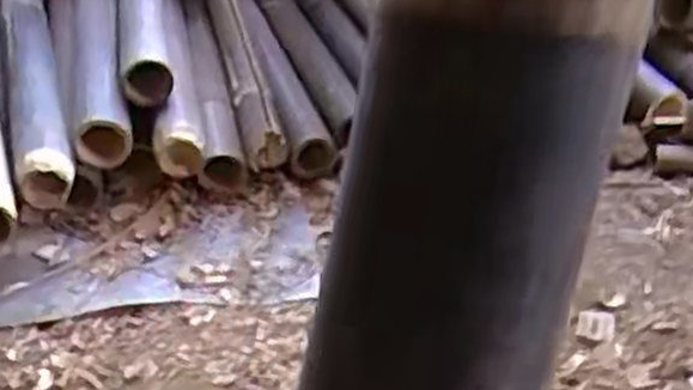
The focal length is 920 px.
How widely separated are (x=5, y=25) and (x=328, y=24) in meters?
0.43

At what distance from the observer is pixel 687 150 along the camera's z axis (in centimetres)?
119.2

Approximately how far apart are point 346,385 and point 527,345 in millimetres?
44

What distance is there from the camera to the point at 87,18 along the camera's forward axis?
3.927 ft

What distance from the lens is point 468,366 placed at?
0.19 metres

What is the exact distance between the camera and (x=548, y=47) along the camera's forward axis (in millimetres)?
183

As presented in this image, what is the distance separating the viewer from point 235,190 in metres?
1.08

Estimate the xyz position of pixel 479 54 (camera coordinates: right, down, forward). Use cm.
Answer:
(2.7, -2.9, 18.6)

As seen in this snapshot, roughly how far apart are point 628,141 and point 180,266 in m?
0.58

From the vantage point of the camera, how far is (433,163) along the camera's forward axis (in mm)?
206

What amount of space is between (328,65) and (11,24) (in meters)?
0.44

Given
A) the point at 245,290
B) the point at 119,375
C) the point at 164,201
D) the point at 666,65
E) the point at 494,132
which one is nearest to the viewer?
the point at 494,132

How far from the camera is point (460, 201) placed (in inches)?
8.02

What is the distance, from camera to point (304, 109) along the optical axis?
116.8cm

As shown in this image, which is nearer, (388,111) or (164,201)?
(388,111)

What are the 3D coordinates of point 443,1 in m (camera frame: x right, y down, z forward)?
(0.019, -0.039, 0.185)

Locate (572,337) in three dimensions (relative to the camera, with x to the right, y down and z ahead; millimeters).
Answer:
(225, 142, 915)

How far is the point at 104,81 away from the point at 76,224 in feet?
0.57

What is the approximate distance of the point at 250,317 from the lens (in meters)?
0.89

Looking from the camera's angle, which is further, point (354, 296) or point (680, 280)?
point (680, 280)

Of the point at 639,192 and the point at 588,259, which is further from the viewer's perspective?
the point at 639,192

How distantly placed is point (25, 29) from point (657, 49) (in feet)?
2.93

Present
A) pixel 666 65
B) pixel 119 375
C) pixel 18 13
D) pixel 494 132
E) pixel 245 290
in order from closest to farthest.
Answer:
pixel 494 132 < pixel 119 375 < pixel 245 290 < pixel 18 13 < pixel 666 65
